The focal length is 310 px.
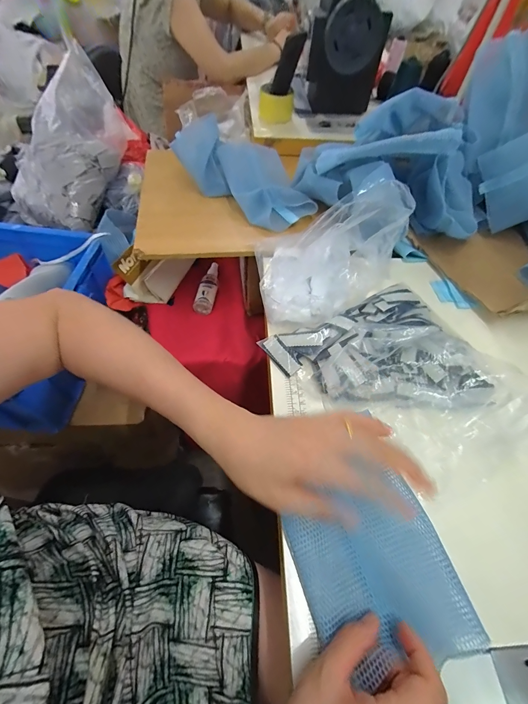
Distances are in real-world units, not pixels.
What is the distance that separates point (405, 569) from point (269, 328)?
29.7 cm

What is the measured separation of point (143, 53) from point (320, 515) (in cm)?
132.5

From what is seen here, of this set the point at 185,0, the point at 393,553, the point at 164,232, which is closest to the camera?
the point at 393,553

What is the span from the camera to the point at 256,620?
35.7cm

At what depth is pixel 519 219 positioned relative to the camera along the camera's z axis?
503 mm

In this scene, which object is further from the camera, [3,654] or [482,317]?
[482,317]

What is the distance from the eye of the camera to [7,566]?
0.23 metres

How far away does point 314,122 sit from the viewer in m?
0.79

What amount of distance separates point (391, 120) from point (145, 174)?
1.662 ft

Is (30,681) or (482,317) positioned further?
(482,317)

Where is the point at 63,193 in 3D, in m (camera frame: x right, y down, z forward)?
(-0.423, -0.335, 0.647)

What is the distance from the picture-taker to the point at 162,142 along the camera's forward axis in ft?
2.87

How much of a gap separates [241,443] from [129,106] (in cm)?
133.9

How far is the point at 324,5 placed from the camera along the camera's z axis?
0.67 m

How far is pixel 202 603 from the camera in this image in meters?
0.37

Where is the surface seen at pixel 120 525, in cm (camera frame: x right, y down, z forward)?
(-21.0, 25.5, 45.0)

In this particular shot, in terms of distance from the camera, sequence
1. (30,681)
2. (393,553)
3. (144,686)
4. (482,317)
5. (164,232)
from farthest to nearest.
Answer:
1. (164,232)
2. (482,317)
3. (144,686)
4. (393,553)
5. (30,681)

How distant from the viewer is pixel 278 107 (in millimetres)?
757

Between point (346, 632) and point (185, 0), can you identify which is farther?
point (185, 0)

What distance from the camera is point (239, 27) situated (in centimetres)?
116.0

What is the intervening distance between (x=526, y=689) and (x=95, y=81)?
1143 mm

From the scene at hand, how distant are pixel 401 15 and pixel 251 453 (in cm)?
196.8

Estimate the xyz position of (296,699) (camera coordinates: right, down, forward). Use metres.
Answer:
(0.023, 0.253, 0.223)
